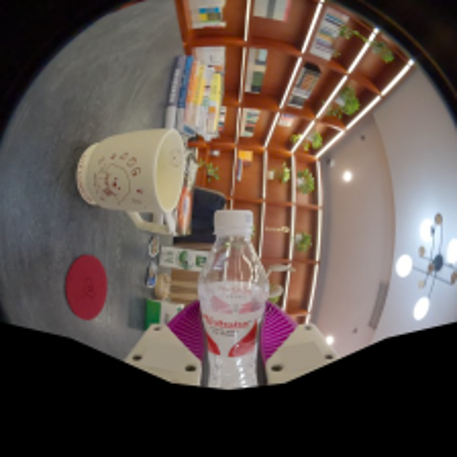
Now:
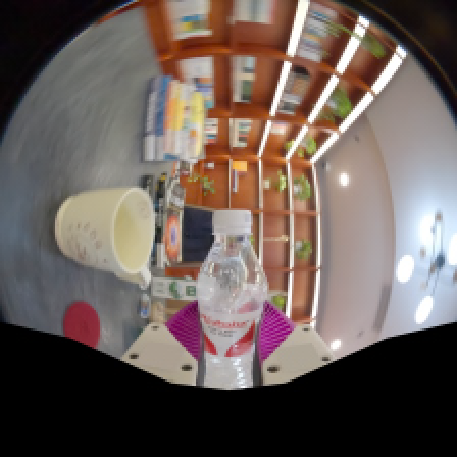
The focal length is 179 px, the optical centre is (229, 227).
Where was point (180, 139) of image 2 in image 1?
[200, 114]
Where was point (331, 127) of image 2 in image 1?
[338, 124]
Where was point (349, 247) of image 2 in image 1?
[349, 243]
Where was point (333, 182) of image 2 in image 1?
[337, 178]
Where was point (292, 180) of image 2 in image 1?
[296, 173]
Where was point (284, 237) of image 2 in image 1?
[285, 229]
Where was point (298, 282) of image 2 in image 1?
[296, 274]
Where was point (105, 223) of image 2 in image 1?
[148, 150]
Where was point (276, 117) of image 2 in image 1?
[284, 109]
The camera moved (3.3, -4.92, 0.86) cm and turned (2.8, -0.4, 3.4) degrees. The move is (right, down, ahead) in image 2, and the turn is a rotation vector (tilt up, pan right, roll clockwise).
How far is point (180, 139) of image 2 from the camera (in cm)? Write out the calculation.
Same point in image 1: (200, 114)
Lens distortion: too large to triangulate
Estimated depth ≈ 39.3 cm
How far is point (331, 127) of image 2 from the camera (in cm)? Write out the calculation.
Same point in image 1: (338, 124)
Lens distortion: too large to triangulate
Estimated depth ≈ 154.1 cm
